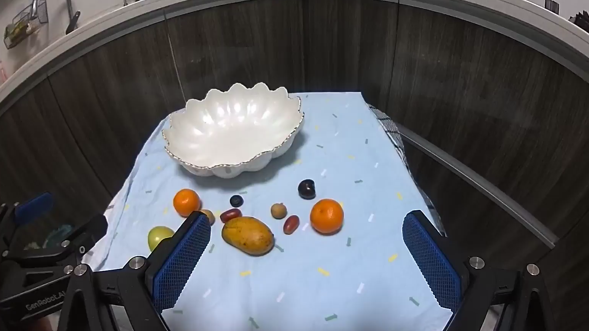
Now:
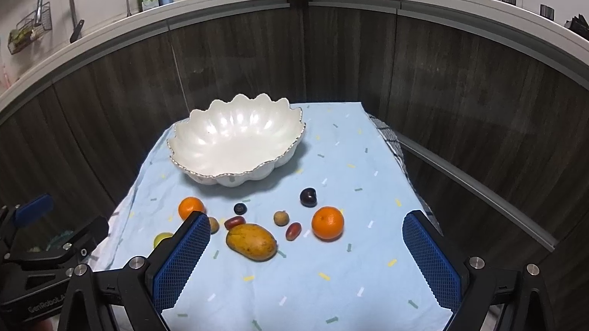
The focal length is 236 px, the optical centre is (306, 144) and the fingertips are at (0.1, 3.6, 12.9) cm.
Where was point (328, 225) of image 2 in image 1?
[328, 218]
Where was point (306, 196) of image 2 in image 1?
[304, 188]
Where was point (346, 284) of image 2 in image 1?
[346, 280]
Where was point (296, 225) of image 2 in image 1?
[294, 218]
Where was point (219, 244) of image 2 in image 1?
[215, 238]
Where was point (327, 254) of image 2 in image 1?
[326, 248]
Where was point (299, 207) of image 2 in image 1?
[297, 199]
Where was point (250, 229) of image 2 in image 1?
[246, 222]
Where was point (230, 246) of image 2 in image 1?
[226, 240]
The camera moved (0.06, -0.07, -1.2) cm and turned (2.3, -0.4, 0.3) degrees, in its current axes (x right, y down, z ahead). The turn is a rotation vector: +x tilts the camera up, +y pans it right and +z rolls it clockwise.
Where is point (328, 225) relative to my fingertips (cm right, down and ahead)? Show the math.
In image 1: (328, 218)
Lens distortion: small
Corrected for the turn = (328, 218) rotated by (-2.3, 0.4, -0.3) degrees = (330, 228)
Parallax in y = 228 − 225 = 3 px, too small to triangulate
Depth by eye ≈ 30.2 cm
Right of the camera ≈ 3.1 cm
Down from the camera ≈ 10.9 cm
From the fingertips = (right, down, depth) − fingertips = (3.1, 10.9, 30.2) − (0.1, 3.6, 12.9) = (3.0, 7.3, 17.3) cm
Between the fingers? no
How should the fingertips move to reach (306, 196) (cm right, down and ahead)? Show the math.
In image 1: (304, 188)
Lens distortion: small
Corrected for the turn = (304, 188) rotated by (-2.3, 0.4, -0.3) degrees = (306, 198)
Parallax in y = 198 − 196 = 2 px, too small to triangulate
Depth by eye ≈ 36.5 cm
Right of the camera ≈ 0.0 cm
Down from the camera ≈ 8.2 cm
From the fingertips = (right, down, depth) − fingertips = (0.0, 8.2, 36.5) − (0.1, 3.6, 12.9) = (-0.1, 4.6, 23.6) cm
Between the fingers? no
